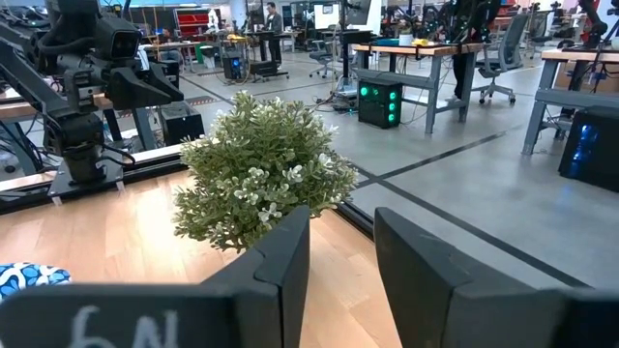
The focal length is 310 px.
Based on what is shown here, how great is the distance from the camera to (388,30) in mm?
4035

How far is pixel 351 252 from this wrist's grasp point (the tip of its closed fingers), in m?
0.324

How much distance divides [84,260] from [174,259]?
13.2cm

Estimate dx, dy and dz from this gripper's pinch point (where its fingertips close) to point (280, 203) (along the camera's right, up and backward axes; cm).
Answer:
(-3.6, -0.7, -16.6)

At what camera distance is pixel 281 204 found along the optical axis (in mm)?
277

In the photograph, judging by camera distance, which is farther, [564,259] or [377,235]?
[564,259]

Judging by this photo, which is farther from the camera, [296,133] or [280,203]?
[296,133]

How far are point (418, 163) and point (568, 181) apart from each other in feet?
3.459

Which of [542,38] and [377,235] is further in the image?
[542,38]

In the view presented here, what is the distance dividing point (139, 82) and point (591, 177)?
2879 millimetres

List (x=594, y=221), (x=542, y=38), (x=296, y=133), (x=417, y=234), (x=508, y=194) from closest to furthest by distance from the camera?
(x=417, y=234)
(x=296, y=133)
(x=594, y=221)
(x=508, y=194)
(x=542, y=38)

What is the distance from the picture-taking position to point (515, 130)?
3255 mm

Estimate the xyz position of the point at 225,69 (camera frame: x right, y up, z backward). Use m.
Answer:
(-1.421, 1.780, -5.319)

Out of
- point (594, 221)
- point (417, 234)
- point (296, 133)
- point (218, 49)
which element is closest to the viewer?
point (417, 234)

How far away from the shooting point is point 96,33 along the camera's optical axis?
0.459 m

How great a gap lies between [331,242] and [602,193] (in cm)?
253.8

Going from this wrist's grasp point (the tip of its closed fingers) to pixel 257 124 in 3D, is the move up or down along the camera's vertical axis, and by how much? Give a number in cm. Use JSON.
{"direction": "up", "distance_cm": 6.4}

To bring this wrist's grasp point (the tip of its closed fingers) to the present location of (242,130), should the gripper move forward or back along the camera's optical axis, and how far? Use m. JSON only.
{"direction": "forward", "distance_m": 0.177}

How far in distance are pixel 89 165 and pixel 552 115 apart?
367.7 centimetres

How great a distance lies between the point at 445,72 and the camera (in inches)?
145.75

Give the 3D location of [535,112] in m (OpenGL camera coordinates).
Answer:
(1.958, 0.535, -2.707)

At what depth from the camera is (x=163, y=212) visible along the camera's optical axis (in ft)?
1.794

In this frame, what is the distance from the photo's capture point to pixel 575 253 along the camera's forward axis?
5.237 feet

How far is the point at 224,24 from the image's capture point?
5075 millimetres

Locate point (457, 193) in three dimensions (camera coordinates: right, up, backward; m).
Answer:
(1.047, -0.138, -2.219)

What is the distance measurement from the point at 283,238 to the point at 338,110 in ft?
14.187

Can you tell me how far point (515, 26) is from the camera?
150.17 inches
